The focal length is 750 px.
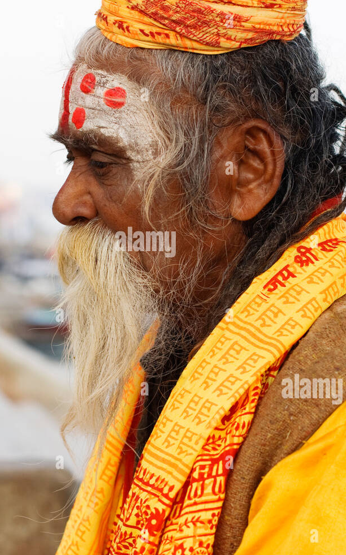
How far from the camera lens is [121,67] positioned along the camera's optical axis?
1872 millimetres

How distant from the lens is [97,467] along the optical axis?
2.12 m

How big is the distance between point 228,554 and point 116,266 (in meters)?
0.76

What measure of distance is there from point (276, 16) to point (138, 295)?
0.78 m

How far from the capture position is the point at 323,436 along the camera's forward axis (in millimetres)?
1536

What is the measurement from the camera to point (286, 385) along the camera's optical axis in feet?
5.28

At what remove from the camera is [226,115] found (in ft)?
6.06

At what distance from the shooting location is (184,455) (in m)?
1.65

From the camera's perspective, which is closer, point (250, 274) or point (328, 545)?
point (328, 545)

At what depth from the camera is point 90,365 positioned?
2.00 metres

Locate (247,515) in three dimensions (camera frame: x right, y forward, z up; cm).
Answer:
(16, 159, -50)

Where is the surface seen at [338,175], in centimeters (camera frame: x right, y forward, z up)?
(44, 202, 27)

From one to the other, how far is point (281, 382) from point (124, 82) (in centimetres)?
83

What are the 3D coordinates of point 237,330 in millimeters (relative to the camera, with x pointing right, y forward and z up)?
(146, 1713, -121)

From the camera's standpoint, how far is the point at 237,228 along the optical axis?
6.38 ft

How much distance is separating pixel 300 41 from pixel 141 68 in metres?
0.44

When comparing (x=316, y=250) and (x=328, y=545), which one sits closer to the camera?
(x=328, y=545)

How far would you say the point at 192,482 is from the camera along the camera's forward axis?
164cm

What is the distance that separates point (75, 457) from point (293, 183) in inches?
37.7

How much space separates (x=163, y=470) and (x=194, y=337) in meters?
0.49
